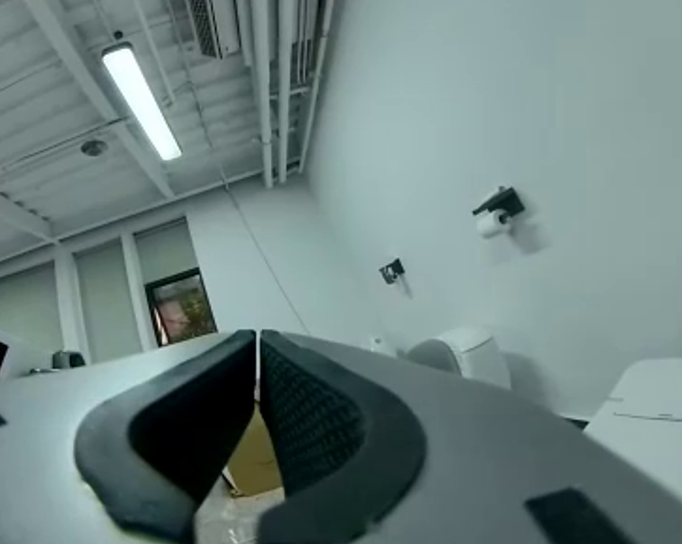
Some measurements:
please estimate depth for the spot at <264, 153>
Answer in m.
Depth: 2.486 m.
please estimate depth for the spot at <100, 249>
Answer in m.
Depth: 2.704 m.
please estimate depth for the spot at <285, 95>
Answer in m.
Depth: 1.831 m.
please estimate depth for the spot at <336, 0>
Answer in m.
Depth: 1.224 m.
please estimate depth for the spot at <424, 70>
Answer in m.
Depth: 1.083 m.
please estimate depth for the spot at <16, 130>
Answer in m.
Depth: 1.029 m.
